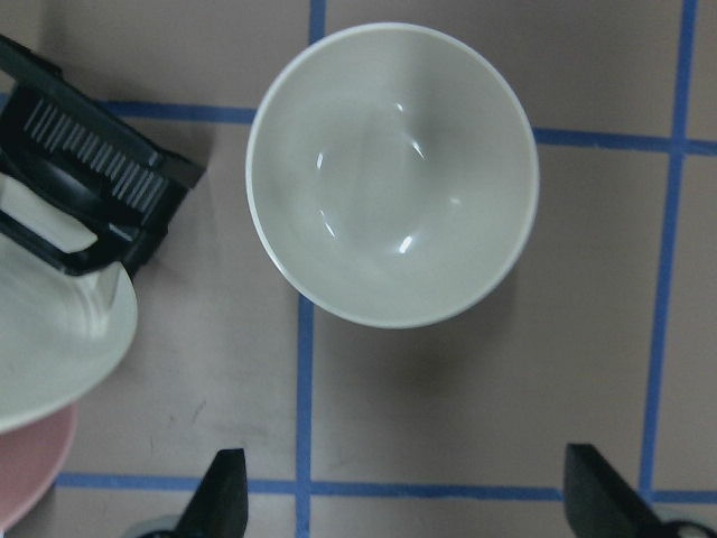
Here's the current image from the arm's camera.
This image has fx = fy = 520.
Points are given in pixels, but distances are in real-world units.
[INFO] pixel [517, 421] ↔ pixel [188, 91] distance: 286 mm.
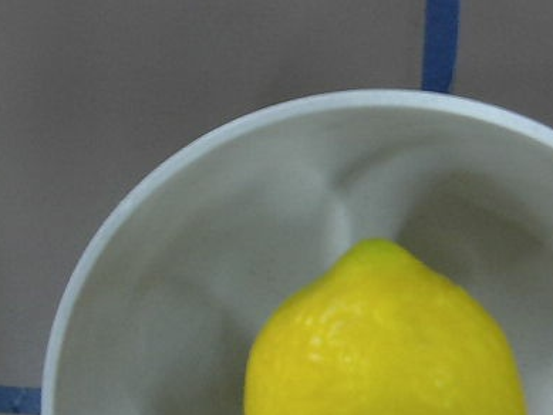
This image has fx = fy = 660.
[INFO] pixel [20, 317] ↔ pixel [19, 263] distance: 18 mm.
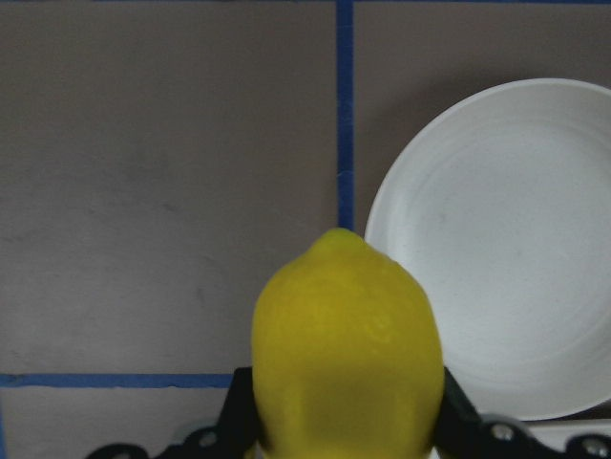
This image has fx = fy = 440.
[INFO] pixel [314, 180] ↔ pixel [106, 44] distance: 145 mm.
